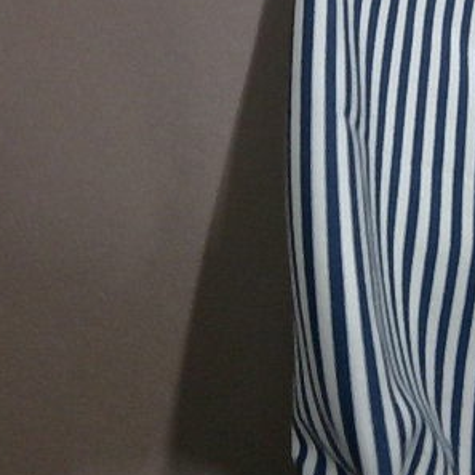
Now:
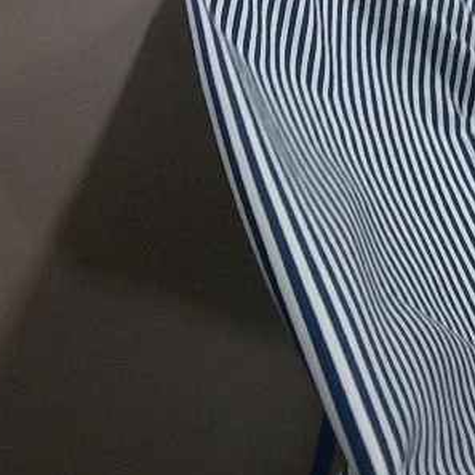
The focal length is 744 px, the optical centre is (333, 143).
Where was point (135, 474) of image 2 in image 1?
out of view
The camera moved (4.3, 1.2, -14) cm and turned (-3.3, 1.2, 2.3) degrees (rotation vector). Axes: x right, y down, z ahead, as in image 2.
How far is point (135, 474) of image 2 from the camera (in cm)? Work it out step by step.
Match in image 1: out of view, so can't triangulate
Depth by eye ≈ 31.0 cm
